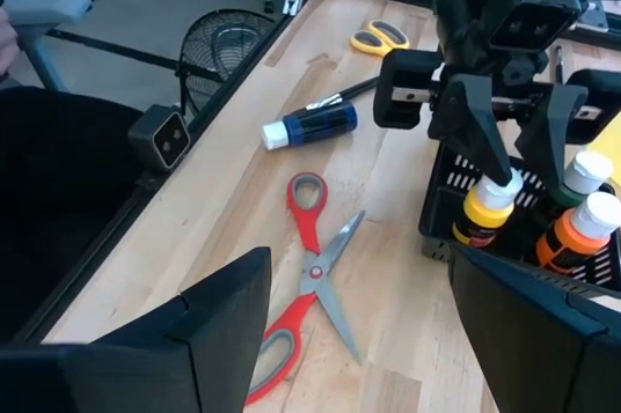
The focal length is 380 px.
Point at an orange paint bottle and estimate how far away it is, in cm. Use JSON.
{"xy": [570, 233], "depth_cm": 26.7}
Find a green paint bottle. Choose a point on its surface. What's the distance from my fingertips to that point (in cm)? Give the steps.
Where the fingertips would meet: at (369, 267), depth ≈ 10.9 cm
Green paint bottle: at (578, 179), depth ≈ 27.6 cm
Ahead = object depth − fingertip depth = 27.6 − 10.9 = 16.7 cm
Right of the fingertips ≈ 17.1 cm
Down from the fingertips ≈ -3.6 cm
Straight-line distance = √(ahead² + right² + down²) = √(16.7² + 17.1² + (-3.6)²) = 24.2 cm
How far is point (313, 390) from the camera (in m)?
0.27
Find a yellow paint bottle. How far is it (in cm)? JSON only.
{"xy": [483, 211], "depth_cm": 27.1}
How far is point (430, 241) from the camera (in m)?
0.29
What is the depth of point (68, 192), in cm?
59.6
